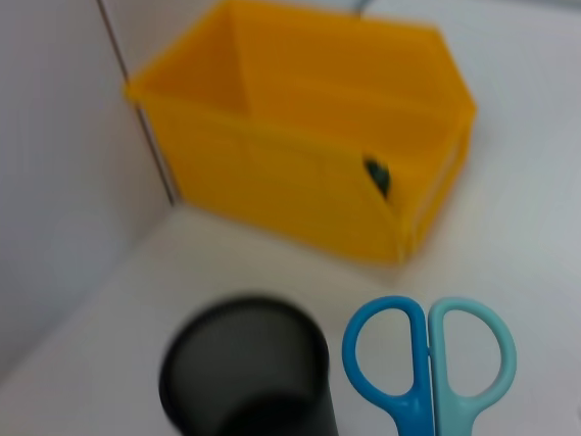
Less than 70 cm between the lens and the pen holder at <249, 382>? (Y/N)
Y
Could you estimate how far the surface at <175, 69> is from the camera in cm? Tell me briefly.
It's about 47.2 cm away.
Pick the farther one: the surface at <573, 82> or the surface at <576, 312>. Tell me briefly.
The surface at <573, 82> lies farther out.
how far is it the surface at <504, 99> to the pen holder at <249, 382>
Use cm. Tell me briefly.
37.4 cm
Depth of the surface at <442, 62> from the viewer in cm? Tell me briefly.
45.3 cm or so.
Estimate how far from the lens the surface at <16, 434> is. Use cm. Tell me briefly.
41.0 cm, roughly.
